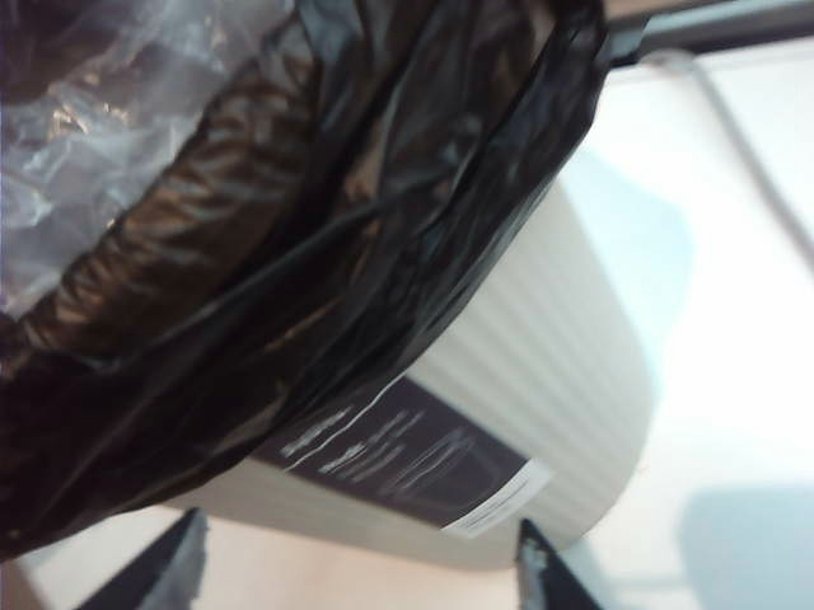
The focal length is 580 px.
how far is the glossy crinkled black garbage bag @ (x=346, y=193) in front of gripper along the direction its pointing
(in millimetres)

34

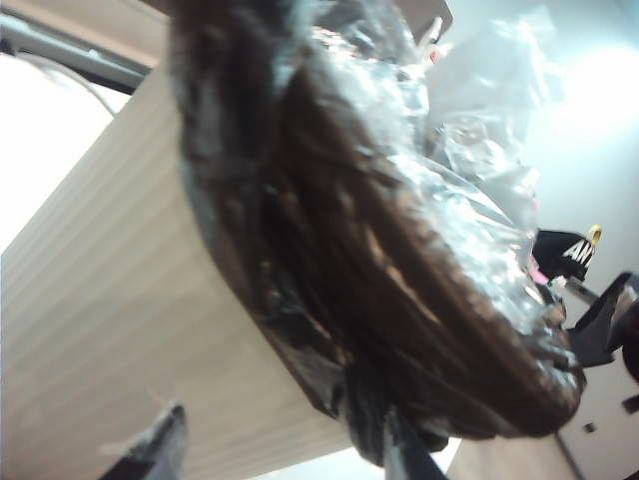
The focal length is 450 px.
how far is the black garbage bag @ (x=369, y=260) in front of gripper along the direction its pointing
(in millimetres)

27

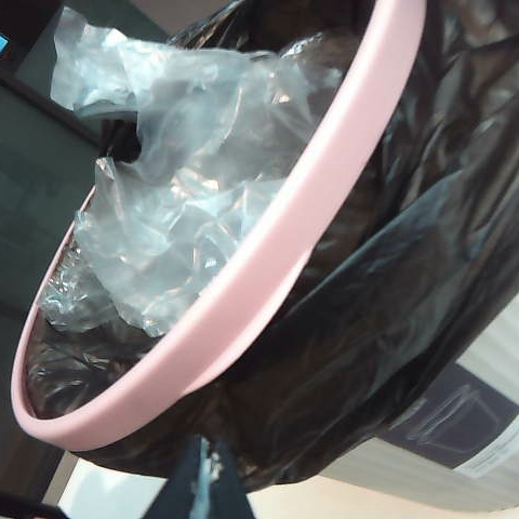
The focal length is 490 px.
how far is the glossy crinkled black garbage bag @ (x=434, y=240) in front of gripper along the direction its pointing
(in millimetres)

47

